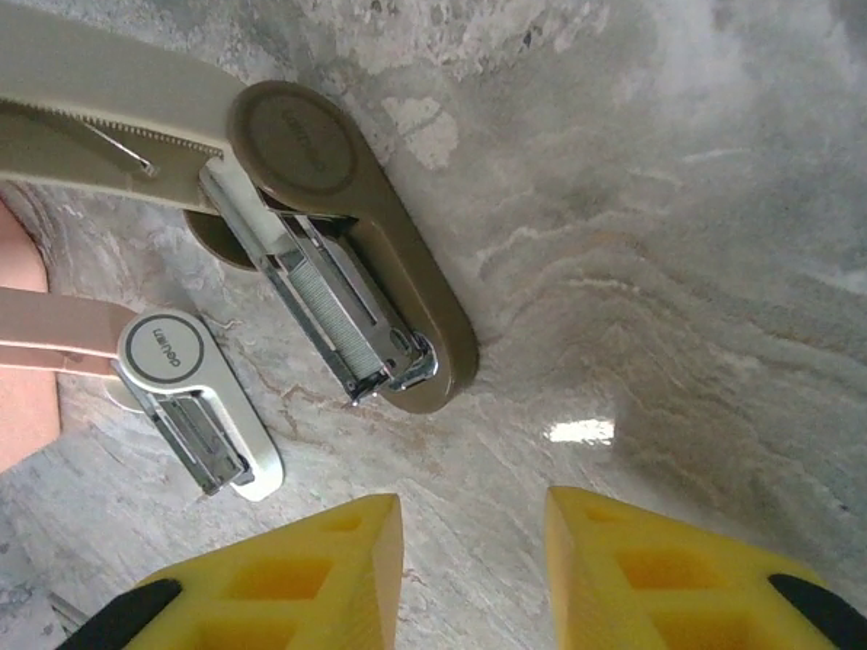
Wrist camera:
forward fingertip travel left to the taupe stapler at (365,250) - 2.9 cm
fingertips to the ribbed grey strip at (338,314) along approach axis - 2.5 cm
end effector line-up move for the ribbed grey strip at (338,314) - 2.5 cm left / 2.5 cm up
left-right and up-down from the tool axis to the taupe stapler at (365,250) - 1.9 cm left / 3.6 cm up
